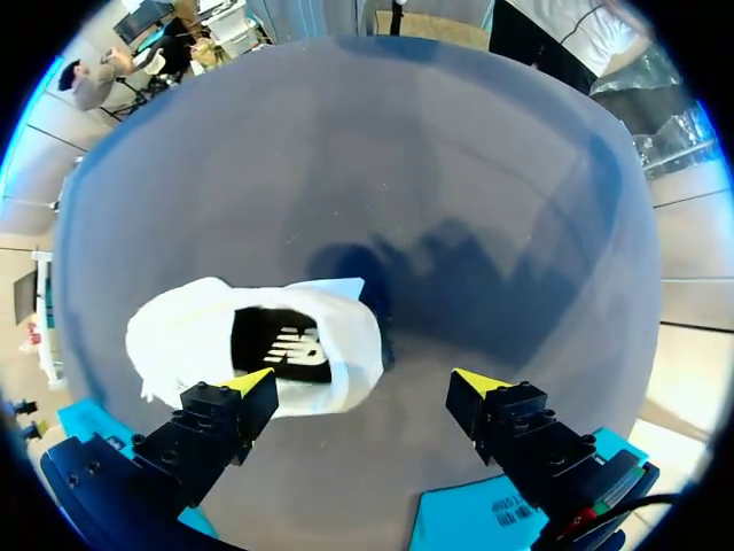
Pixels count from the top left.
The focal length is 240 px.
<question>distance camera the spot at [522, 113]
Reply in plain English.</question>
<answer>About 216mm.</answer>
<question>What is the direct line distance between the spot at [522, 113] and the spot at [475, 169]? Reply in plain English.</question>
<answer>I'd say 148mm.</answer>
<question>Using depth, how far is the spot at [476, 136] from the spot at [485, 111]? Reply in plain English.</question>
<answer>Estimated: 50mm.</answer>
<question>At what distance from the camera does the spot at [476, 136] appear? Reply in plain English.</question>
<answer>The camera is 217mm from the spot at [476, 136].</answer>
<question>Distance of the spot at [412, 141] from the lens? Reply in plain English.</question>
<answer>I'd estimate 218mm.</answer>
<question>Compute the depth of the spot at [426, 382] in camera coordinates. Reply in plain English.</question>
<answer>217mm or so.</answer>
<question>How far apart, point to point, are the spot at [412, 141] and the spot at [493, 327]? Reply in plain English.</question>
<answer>Best guess: 207mm.</answer>
